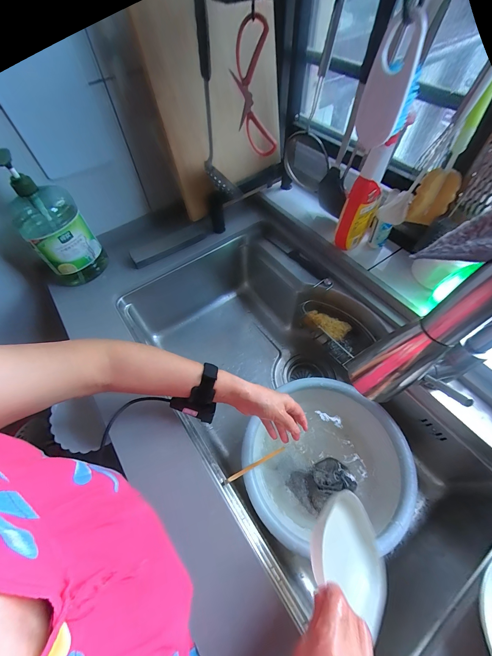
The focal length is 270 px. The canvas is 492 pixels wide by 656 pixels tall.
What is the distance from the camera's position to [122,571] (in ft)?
0.75

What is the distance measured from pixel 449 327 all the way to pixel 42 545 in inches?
13.02

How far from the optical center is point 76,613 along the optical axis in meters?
0.17

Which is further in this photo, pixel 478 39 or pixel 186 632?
pixel 478 39

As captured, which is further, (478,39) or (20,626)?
(478,39)

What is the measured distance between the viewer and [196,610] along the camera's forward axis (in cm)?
34.5

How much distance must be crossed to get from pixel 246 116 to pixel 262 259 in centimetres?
40.2

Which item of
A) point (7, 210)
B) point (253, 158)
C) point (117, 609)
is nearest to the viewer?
point (117, 609)

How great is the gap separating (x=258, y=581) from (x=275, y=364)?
0.47 m

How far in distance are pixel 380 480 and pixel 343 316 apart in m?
0.37

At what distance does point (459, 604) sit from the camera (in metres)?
0.35

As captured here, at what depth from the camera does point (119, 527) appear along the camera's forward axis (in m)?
0.26

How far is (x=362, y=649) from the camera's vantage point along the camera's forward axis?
243 millimetres

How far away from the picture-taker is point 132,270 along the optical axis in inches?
26.74

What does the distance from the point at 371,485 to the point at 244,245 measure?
66.0cm

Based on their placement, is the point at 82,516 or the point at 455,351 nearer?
the point at 82,516

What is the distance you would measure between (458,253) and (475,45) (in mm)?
510

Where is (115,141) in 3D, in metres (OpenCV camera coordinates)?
(-0.277, -0.394, 0.560)

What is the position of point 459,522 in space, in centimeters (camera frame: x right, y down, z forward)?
(37.6, 34.3, 48.2)

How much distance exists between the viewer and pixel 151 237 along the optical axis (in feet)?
2.26

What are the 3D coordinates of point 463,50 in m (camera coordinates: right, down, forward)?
(0.342, -0.439, 0.431)

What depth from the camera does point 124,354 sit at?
356 mm

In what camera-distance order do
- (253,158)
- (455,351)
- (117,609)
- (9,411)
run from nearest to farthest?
(117,609) < (9,411) < (455,351) < (253,158)
